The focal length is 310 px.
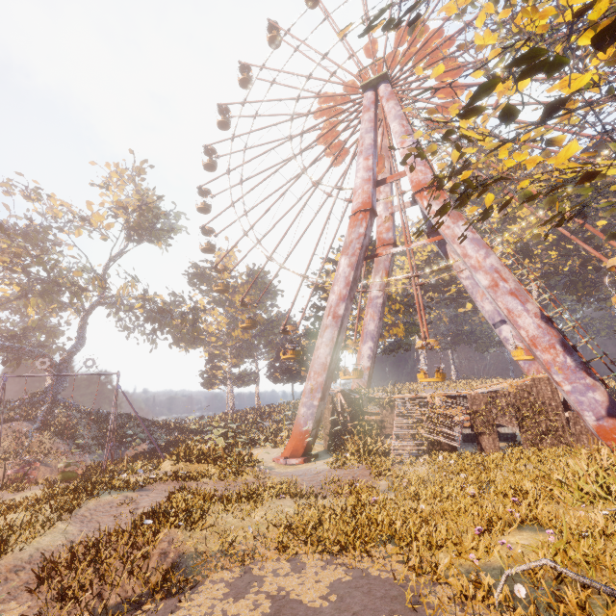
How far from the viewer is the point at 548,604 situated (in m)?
4.83

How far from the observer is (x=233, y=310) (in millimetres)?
58250

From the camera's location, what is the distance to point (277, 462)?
17969 mm

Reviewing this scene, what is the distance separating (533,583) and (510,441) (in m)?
16.0

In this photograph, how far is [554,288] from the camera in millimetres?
47344

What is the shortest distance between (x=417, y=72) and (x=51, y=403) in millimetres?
39570

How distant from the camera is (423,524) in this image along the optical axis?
26.1ft

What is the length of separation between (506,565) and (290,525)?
5.70 m

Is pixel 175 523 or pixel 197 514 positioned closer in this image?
pixel 175 523

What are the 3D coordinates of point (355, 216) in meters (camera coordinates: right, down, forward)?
(3.24, -6.26, 20.97)

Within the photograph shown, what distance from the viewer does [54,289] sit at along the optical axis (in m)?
30.0

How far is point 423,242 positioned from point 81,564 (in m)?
20.3

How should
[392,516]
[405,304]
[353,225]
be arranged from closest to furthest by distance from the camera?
[392,516] → [353,225] → [405,304]

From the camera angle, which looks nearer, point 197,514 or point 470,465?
point 197,514

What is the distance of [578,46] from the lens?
9.51 metres

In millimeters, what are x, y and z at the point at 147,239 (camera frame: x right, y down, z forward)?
(-22634, -9720, 43500)

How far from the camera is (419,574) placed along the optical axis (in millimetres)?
6543

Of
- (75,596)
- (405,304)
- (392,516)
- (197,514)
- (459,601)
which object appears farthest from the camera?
(405,304)

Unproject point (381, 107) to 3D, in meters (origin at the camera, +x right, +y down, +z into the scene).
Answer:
(5.98, -16.31, 25.03)

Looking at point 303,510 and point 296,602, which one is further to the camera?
point 303,510

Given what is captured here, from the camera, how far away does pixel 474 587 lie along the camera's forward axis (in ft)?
19.8

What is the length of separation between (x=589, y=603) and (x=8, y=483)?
81.5 ft

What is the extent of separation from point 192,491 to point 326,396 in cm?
987
